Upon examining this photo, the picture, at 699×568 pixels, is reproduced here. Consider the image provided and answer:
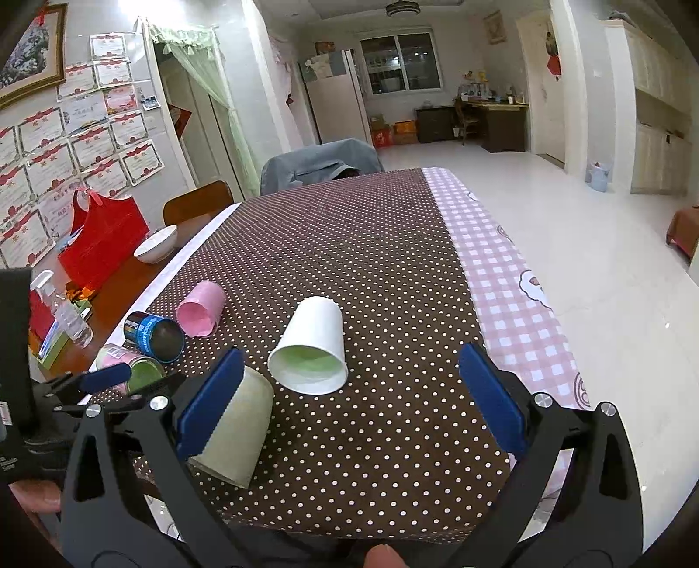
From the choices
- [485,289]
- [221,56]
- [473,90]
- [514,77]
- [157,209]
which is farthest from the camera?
[473,90]

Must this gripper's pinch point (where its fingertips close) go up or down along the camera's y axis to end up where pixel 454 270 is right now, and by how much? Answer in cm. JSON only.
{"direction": "up", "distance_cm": 3.6}

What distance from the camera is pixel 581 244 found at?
132.3 cm

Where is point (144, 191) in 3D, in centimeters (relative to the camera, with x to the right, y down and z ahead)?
(-111.6, -42.9, 110.2)

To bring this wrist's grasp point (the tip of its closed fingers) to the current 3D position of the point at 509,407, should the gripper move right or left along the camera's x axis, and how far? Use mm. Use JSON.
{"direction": "right", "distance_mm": 48}

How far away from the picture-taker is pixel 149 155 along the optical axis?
110.8cm

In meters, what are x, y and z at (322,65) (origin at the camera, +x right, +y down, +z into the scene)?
(-0.380, -2.818, 2.923)

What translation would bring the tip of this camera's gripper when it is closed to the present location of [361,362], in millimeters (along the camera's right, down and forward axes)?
(11, 60, 142)

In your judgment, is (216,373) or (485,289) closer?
(216,373)

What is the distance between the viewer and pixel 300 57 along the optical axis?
2.98m

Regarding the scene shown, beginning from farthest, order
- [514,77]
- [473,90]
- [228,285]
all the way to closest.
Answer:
1. [473,90]
2. [514,77]
3. [228,285]

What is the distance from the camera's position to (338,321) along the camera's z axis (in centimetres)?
27.0

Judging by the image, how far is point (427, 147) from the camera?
3.92m

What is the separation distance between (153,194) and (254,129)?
1.29 m

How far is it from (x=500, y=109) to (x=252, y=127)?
317.6cm

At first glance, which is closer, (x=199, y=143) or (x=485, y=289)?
(x=485, y=289)

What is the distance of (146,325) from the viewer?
297 mm

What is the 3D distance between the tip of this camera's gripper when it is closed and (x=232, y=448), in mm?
134

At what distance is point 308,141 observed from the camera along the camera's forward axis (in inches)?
119.52

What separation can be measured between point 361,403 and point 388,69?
17.140ft

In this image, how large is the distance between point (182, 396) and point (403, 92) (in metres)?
5.24

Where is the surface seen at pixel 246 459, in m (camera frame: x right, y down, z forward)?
(-0.082, 0.149, 0.163)

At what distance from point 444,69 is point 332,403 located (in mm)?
5314

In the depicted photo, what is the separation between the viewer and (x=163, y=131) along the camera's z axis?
119.6 cm

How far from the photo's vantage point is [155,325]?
296 mm

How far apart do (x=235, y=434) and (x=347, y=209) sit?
518 millimetres

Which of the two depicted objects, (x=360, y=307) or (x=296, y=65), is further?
(x=296, y=65)
